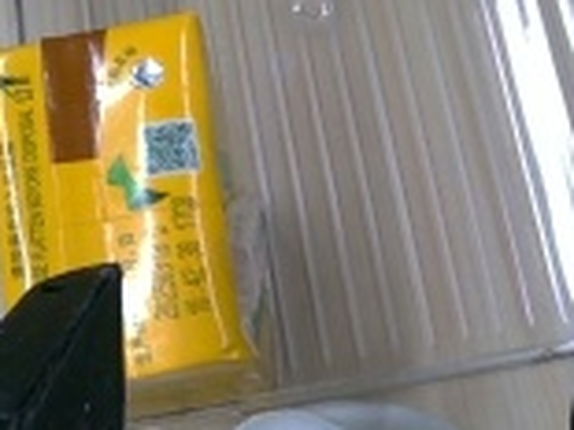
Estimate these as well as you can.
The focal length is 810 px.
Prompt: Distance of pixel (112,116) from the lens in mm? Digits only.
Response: 138

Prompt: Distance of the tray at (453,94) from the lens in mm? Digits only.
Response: 266

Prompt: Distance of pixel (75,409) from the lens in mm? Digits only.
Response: 78

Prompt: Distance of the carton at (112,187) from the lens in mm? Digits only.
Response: 134

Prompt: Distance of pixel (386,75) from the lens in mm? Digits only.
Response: 269

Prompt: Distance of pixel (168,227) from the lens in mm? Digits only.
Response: 132

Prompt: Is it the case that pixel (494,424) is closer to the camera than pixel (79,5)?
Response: yes

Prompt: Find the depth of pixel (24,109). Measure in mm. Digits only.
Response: 139

